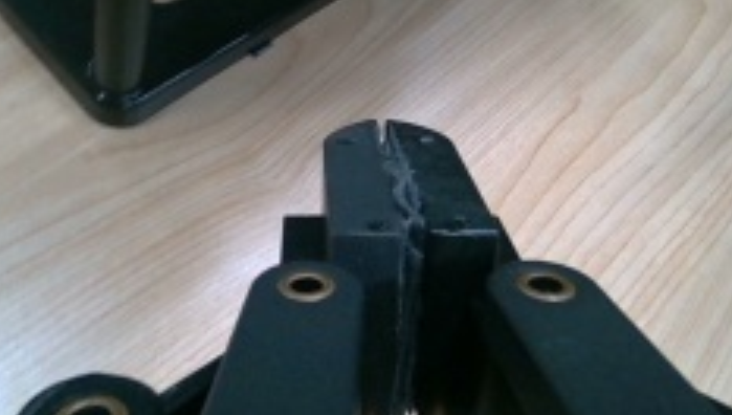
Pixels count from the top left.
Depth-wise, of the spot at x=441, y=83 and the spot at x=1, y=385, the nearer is the spot at x=1, y=385.
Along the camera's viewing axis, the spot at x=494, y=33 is 31cm out.
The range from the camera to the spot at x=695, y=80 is 35cm.
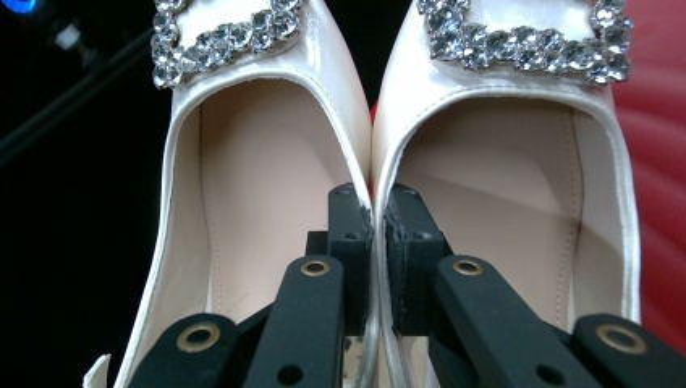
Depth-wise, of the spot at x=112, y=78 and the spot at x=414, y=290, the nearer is the spot at x=414, y=290.
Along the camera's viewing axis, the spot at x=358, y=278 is 8cm out.
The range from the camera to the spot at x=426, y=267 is 8cm.
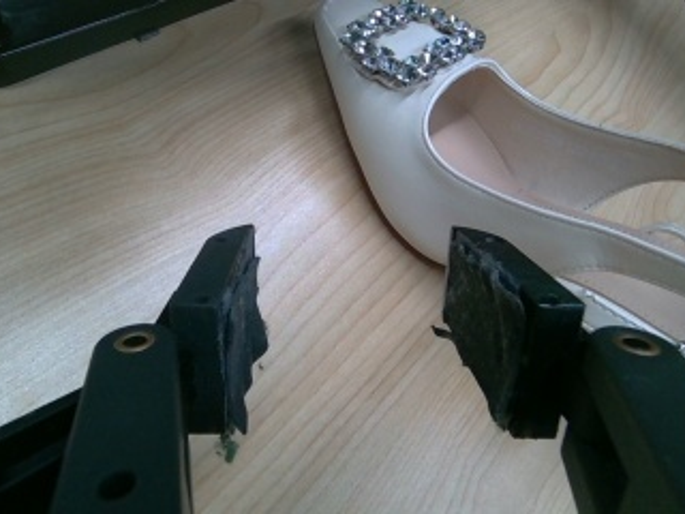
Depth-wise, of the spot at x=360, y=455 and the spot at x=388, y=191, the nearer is the spot at x=360, y=455.
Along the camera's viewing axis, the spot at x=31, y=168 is 15cm out.
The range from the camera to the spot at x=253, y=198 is 18cm.
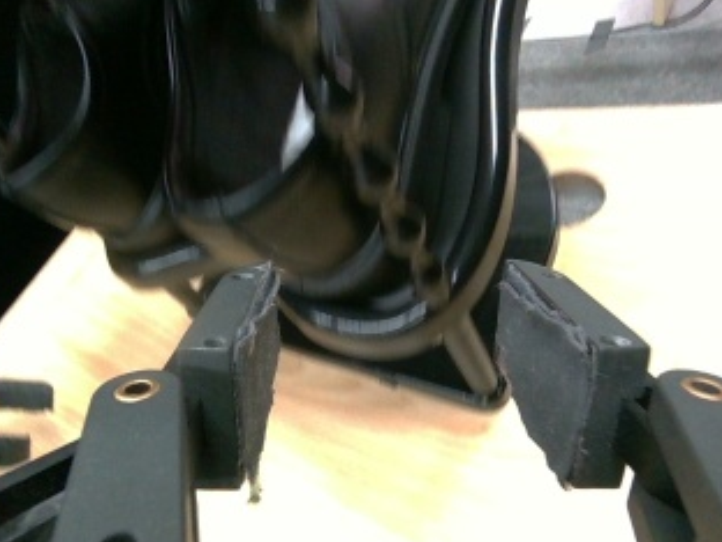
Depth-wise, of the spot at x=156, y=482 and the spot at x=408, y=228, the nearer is the spot at x=156, y=482.
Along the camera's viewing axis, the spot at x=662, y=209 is 31cm out.
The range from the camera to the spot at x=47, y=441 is 41cm.
